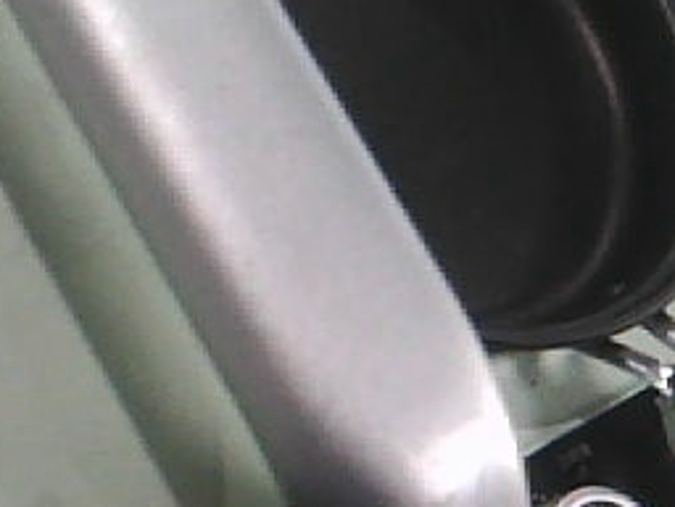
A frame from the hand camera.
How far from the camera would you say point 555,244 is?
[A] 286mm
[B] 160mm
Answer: A
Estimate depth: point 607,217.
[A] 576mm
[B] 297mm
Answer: B
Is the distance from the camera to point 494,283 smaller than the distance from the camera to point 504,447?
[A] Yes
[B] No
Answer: B
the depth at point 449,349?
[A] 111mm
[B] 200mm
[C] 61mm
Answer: A
